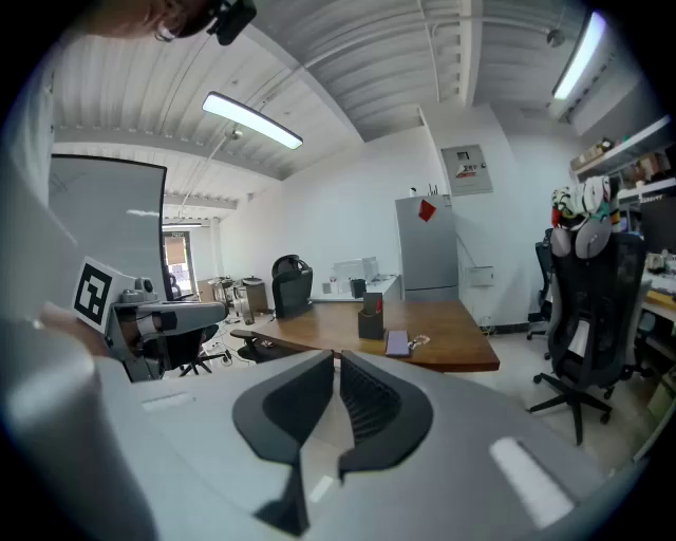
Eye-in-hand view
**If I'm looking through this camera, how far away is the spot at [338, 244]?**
Approximately 2.33 m.

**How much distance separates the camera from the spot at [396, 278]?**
Approximately 1.71 m.

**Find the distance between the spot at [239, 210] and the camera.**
Approximately 3.40 m.

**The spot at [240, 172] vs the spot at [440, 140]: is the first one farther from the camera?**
Yes.

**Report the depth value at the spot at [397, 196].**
Approximately 1.90 m.

